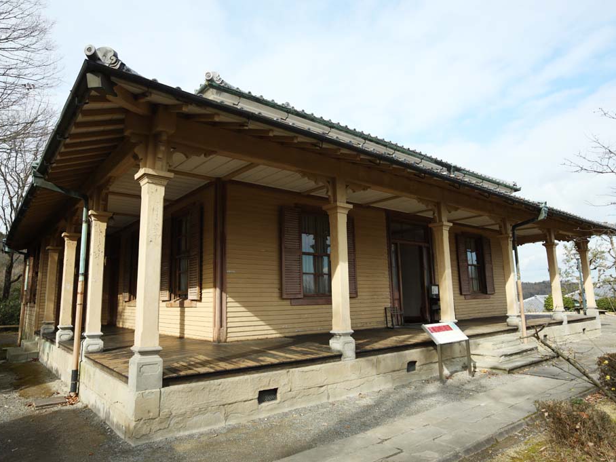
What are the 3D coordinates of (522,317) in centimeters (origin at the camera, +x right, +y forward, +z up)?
(426, 835, -172)

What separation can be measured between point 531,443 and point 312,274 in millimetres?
4436

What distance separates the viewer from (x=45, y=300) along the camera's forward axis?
34.9 feet

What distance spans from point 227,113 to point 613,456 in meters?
4.44

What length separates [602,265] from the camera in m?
6.63

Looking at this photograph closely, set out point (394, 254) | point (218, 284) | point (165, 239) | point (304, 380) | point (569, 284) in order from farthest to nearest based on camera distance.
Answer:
point (569, 284), point (394, 254), point (165, 239), point (218, 284), point (304, 380)

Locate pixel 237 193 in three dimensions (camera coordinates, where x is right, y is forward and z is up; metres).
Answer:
(-1.18, 6.87, 0.63)

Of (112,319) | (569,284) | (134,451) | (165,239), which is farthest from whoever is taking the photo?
(569,284)

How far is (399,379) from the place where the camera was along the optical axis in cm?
608

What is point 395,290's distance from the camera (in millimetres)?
9196

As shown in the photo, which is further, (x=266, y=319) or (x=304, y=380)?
(x=266, y=319)

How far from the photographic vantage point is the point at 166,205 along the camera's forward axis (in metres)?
8.26

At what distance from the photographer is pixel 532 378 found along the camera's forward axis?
6260mm

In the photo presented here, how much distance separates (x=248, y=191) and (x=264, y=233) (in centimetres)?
77

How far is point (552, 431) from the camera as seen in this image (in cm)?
370

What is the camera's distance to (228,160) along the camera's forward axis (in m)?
5.78

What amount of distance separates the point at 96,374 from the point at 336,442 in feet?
10.1

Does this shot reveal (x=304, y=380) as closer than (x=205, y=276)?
Yes

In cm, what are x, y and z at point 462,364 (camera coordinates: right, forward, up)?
(261, 709, -226)

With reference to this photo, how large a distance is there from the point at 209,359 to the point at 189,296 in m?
2.40

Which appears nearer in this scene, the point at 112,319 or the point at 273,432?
the point at 273,432

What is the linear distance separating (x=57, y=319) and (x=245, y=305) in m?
8.16

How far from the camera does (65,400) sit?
5.41 meters
